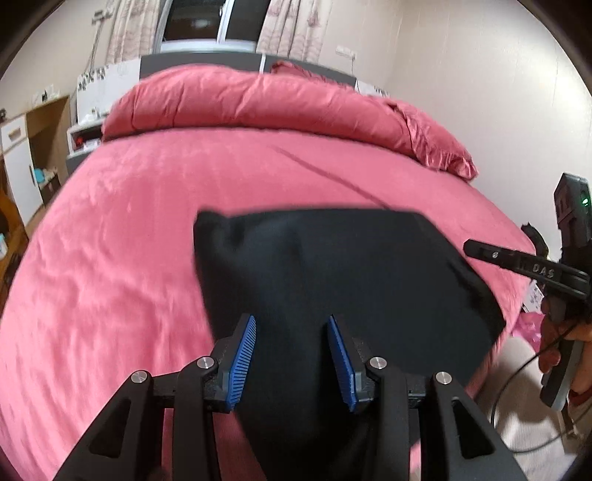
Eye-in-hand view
> Okay, how far behind the spot at (x=248, y=147) does the spot at (x=400, y=149) sit?
By about 31.5 cm.
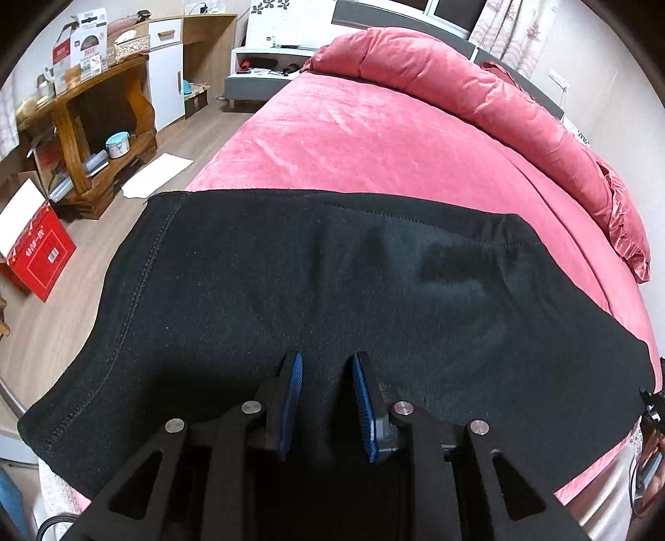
> Okay, how far behind the spot at (x=265, y=349) does the spot at (x=278, y=156) sit?
By about 12.1 cm.
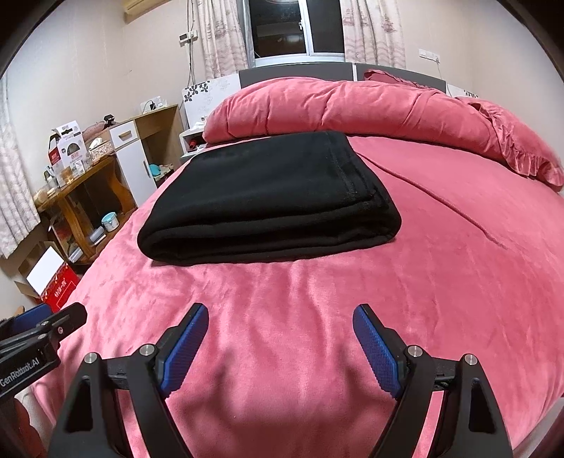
> Okay, how far behind the spot at (x=447, y=260) does the spot at (x=142, y=192) sit?
By about 113.9 cm.
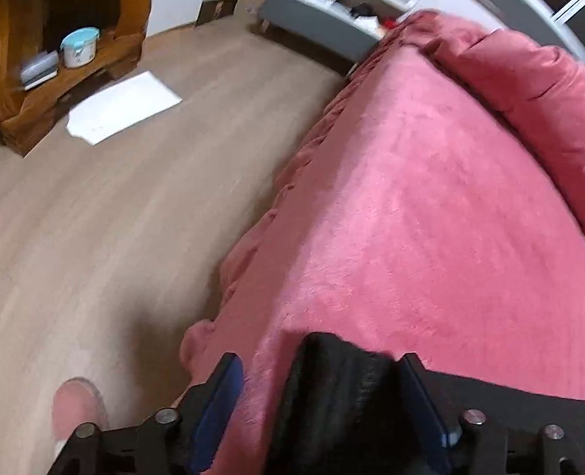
> Okay, how far behind the spot at (x=425, y=170) does the spot at (x=468, y=83) sit?
By about 13.5 cm.
